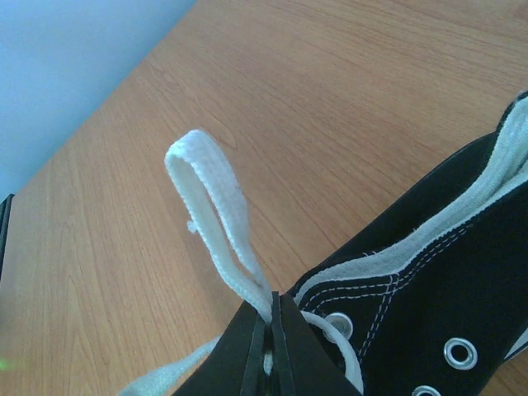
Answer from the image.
**Along the gripper frame's vertical axis, how far is the shoe at <415, 311> from where the gripper points? No need to be exact. Don't use digits.**
down: four millimetres

**What left-right and up-down translation of the end effector aligns it with the metal eyelet at <468, 362>, leaving depth alone? No need to be exact. Don't use digits.**
right: fifty-eight millimetres, then down: twelve millimetres

**Where does the shoe at <415, 311> sit, left or right, with respect to the gripper?**
right

